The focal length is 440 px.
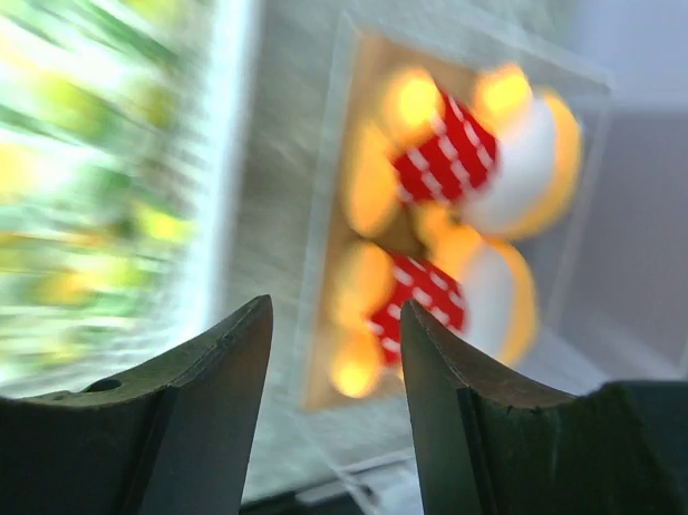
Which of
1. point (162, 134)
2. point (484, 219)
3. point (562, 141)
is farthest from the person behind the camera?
point (484, 219)

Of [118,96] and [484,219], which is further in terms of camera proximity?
[484,219]

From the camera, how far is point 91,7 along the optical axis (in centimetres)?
15.8

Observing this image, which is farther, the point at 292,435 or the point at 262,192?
the point at 292,435

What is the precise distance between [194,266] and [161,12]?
0.360 feet

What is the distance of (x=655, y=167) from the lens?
0.374 metres

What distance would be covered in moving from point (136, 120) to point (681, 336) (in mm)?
436

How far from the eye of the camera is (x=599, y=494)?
0.035 meters

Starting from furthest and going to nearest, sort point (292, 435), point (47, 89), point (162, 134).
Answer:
point (292, 435), point (162, 134), point (47, 89)

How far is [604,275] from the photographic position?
1.367ft

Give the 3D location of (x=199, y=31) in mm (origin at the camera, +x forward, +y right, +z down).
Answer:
(182, -61, -94)

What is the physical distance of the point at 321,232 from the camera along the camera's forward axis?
324 millimetres

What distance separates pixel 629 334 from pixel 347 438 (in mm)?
280

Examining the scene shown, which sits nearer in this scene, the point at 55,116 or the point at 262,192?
the point at 55,116

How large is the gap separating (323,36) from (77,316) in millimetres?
223

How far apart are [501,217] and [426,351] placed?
0.242 meters

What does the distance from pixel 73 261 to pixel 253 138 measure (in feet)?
0.444

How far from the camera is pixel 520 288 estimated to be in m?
0.323

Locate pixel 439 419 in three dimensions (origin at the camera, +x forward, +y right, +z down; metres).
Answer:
(0.082, 0.018, 0.030)

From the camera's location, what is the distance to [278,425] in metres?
0.361

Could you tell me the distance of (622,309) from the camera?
0.405 meters

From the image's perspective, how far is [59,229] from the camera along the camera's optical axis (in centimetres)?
17.5

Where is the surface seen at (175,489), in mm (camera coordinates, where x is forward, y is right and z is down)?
(72, -28, 38)
